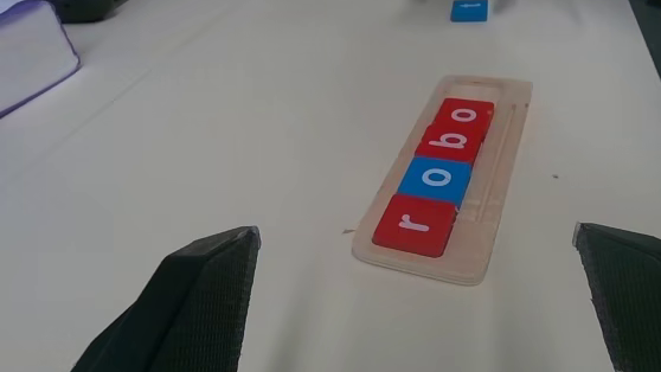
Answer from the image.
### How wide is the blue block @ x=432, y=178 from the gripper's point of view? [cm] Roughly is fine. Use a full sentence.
The blue block @ x=432, y=178 measures 4 centimeters across.

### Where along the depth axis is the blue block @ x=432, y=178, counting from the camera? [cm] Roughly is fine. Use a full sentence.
From the lens, the blue block @ x=432, y=178 is about 26 centimeters away.

